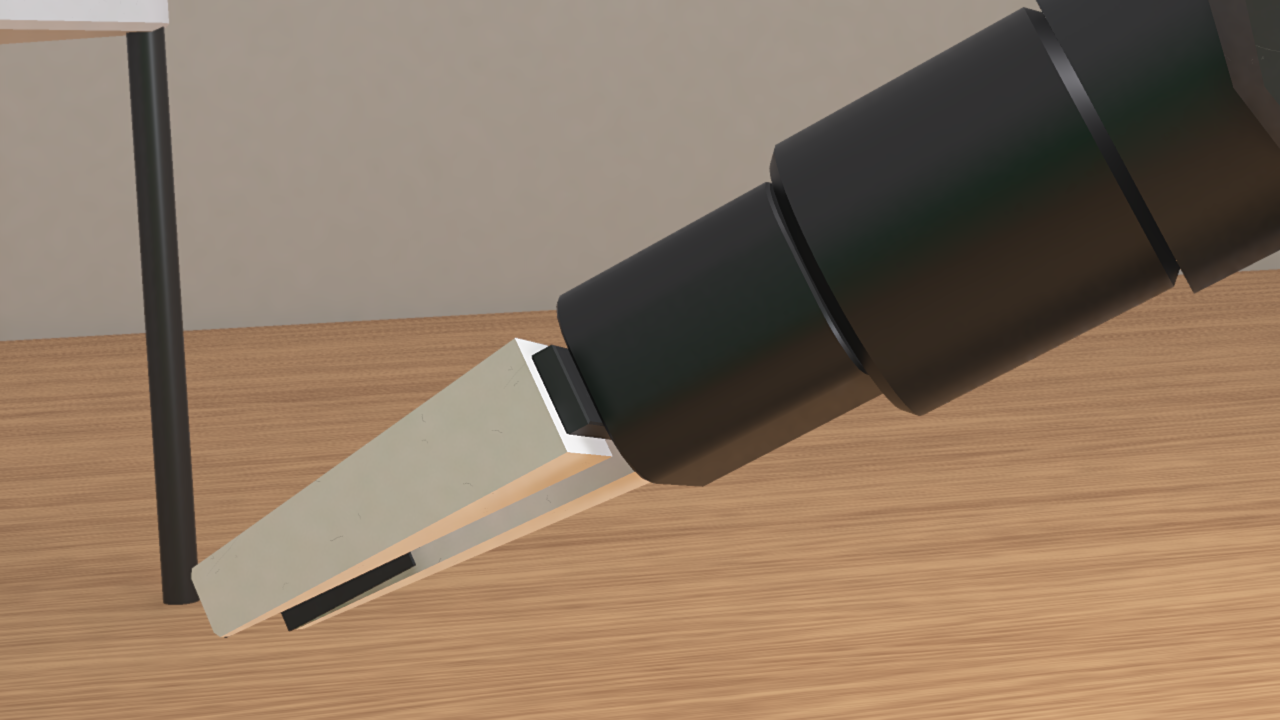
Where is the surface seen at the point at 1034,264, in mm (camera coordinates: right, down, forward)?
(82, -20, 438)

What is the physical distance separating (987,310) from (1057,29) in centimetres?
6.0

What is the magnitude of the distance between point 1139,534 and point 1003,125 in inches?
52.73

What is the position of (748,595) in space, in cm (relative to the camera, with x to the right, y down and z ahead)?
(8.0, 17.4, 155.5)

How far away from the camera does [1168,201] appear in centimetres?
42.8

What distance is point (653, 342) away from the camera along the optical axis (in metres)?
0.454

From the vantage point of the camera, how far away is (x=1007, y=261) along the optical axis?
437mm

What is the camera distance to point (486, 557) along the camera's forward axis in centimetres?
172.2

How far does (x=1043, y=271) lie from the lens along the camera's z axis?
17.26 inches

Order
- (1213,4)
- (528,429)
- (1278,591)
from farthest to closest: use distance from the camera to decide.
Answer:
(1278,591) → (528,429) → (1213,4)

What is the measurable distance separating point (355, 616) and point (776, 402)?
3.682ft

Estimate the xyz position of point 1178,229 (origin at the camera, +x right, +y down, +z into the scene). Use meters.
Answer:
(0.111, -0.027, 0.432)

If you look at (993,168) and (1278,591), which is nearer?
(993,168)

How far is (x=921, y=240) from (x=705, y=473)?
0.272 ft

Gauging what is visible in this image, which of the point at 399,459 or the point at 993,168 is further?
the point at 399,459

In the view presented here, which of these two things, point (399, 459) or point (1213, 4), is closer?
point (1213, 4)

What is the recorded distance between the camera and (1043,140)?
43.2cm

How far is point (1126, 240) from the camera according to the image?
1.429 ft

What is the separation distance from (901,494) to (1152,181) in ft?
4.978

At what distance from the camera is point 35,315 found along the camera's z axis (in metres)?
3.649

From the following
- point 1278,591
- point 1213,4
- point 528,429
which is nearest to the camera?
point 1213,4

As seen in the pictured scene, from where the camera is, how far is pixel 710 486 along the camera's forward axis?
2.005 metres

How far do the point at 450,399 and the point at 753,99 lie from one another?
345.8 cm
